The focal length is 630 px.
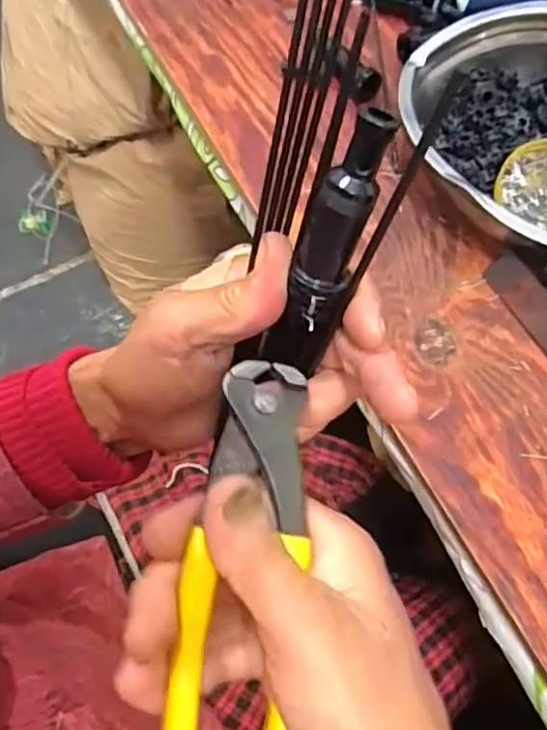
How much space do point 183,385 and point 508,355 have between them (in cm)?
26.1

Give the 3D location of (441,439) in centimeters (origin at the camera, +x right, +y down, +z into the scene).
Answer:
(10.9, 4.9, 39.9)

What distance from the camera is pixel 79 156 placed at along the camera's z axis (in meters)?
1.066

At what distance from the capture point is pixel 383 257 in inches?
17.75

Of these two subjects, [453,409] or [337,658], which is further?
[453,409]

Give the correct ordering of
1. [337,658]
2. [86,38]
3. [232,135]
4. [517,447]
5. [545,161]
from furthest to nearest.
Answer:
[86,38] > [232,135] > [545,161] > [517,447] > [337,658]

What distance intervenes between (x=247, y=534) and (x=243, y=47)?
1.480ft

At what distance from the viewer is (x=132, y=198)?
104.2cm

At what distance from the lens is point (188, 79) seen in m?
0.512

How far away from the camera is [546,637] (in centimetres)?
35.5

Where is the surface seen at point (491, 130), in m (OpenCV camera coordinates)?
(0.163, -0.174, 0.466)

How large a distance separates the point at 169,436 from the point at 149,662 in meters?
0.111

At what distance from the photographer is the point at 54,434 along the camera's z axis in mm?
290

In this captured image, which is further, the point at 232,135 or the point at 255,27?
the point at 255,27

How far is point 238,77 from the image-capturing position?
0.512m

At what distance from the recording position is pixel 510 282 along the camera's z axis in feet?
1.409

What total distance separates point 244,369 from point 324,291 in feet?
0.129

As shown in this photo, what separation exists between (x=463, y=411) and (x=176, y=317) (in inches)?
9.35

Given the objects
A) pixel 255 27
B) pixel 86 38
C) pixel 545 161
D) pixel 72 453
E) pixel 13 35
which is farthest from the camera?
pixel 13 35

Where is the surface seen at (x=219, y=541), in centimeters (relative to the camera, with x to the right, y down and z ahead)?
(-1.7, 5.9, 20.7)

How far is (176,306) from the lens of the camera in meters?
0.239

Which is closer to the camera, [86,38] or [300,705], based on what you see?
[300,705]

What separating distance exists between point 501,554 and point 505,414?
0.092 metres
